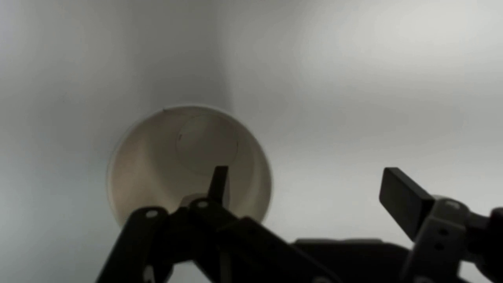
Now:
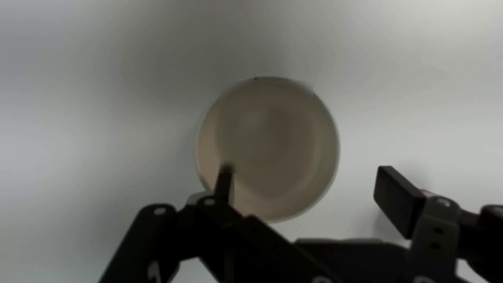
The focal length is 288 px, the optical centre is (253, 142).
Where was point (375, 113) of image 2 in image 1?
hidden
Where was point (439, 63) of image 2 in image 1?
hidden
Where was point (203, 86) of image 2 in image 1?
hidden
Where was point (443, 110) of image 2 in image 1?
hidden
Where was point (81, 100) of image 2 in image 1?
out of view
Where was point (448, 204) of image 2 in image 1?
on the gripper
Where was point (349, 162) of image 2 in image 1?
out of view
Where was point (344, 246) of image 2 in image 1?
on the gripper
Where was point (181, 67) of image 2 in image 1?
hidden
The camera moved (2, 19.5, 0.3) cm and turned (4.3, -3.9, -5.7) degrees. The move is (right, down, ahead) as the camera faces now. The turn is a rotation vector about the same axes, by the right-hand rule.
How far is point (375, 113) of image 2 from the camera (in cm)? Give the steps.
Same point in image 1: hidden, so can't triangulate
Depth by eye ≈ 29.8 cm
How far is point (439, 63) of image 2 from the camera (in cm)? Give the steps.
Same point in image 1: hidden, so can't triangulate
Depth by eye ≈ 29.3 cm
